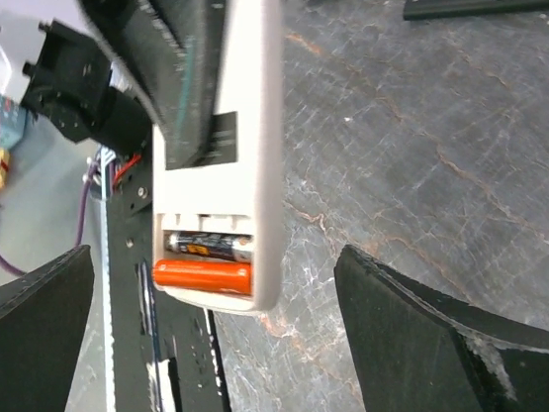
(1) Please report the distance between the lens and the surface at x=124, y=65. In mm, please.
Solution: The distance between the lens and the surface at x=124, y=65 is 151 millimetres.
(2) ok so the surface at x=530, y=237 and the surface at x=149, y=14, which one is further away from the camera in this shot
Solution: In this photo, of the surface at x=530, y=237 and the surface at x=149, y=14, the more distant one is the surface at x=530, y=237.
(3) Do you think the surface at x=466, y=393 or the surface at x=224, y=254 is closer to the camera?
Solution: Between the surface at x=466, y=393 and the surface at x=224, y=254, the one closer to the camera is the surface at x=466, y=393.
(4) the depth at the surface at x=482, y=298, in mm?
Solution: The z-distance from the camera to the surface at x=482, y=298 is 245 millimetres.
